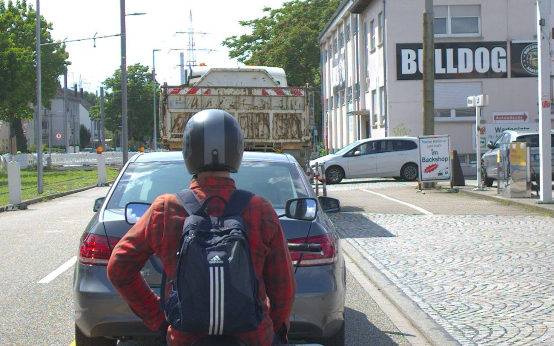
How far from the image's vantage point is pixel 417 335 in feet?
34.5

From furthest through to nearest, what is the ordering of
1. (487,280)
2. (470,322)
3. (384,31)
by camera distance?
(384,31) > (487,280) > (470,322)

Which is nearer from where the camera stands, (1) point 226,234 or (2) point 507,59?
(1) point 226,234

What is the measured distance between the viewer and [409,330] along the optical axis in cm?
1081

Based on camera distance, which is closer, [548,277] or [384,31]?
[548,277]

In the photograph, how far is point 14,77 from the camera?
73467mm

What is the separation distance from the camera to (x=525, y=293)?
1257 cm

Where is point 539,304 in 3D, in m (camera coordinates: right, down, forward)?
(2.36, 1.18, 11.67)

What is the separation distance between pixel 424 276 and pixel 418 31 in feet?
117

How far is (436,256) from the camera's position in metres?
16.8

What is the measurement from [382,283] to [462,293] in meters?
1.63

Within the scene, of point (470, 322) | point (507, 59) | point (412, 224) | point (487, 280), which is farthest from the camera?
point (507, 59)

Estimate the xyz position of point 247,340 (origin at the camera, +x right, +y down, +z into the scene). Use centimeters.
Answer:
(-11, 60, 463)

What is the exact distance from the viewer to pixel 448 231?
2093 cm

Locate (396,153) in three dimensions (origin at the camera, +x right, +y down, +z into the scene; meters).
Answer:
(4.31, -0.71, 46.49)

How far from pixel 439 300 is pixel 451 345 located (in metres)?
2.50

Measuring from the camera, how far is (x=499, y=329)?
1035 centimetres

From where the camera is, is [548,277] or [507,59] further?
[507,59]

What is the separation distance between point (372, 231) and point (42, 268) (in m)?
7.33

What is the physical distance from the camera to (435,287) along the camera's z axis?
13.4 m

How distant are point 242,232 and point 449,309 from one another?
7.17m

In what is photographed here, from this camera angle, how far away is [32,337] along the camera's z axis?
1028cm

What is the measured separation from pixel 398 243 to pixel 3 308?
27.0 ft
